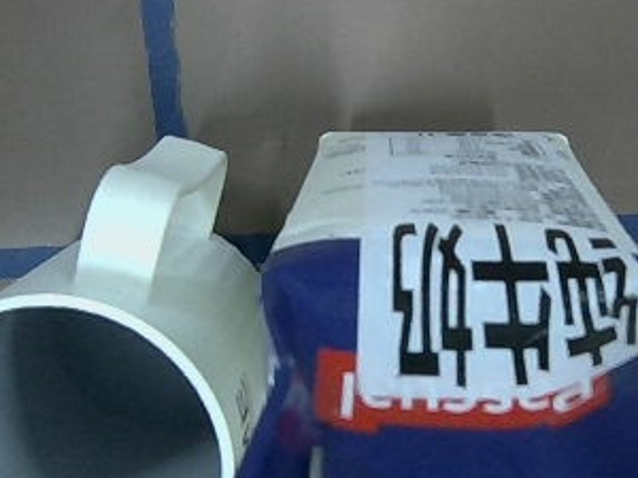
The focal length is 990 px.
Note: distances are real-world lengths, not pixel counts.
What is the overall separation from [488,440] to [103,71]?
0.202 metres

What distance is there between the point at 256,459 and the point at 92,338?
192 mm

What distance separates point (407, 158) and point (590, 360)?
8.8cm

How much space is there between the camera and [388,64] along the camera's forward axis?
0.973ft

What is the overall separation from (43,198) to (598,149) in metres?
0.172

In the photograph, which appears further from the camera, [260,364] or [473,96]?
[473,96]

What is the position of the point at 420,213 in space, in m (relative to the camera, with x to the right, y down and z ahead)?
(0.020, -0.005, 0.192)

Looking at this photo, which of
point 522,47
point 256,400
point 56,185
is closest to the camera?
point 256,400

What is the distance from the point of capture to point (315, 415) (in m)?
0.149

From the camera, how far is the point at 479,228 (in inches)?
7.26

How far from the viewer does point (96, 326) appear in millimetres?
322

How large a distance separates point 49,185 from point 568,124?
0.528 feet

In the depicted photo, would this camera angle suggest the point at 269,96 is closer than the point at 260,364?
No

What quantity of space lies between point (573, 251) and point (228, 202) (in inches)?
6.11

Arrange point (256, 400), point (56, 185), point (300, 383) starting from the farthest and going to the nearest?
point (56, 185) > point (256, 400) > point (300, 383)

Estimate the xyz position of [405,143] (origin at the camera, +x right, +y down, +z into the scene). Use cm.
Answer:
(2.1, -2.3, 24.3)

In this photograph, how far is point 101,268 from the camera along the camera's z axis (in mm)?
235

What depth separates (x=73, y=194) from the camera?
12.45 inches

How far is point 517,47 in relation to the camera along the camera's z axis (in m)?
0.292

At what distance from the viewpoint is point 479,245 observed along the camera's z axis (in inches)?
7.05

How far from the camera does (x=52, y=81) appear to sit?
0.308m

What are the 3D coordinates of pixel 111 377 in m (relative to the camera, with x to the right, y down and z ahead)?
(-0.067, 0.045, 0.327)
